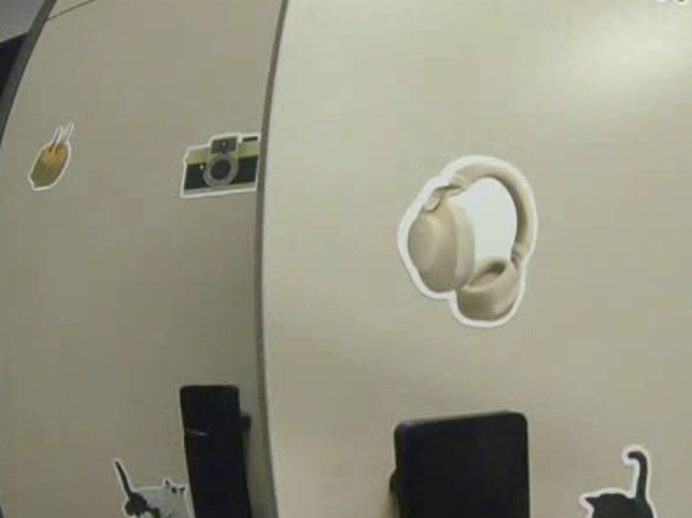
- What is the depth value of the spot at pixel <661, 315>, in centimetres? Digits only.
= 14.8
- What is the depth value of the spot at pixel <666, 158>, in centimetres? Digits only.
= 16.0
- What is the depth value of the spot at pixel <63, 280>, in centimetres? Digits only.
= 27.9
- What is the depth value of the spot at pixel <84, 385>, in centimetres? Digits only.
= 26.4
- What is the depth value of the spot at pixel <538, 14>, in centimetres? Digits only.
= 15.9
- What is the depth value of the spot at pixel <456, 133>, in centimetres? Digits only.
= 14.1
- Could you estimate how far the spot at pixel <142, 196> is from the camera, in centimetres? Digits only.
= 26.7
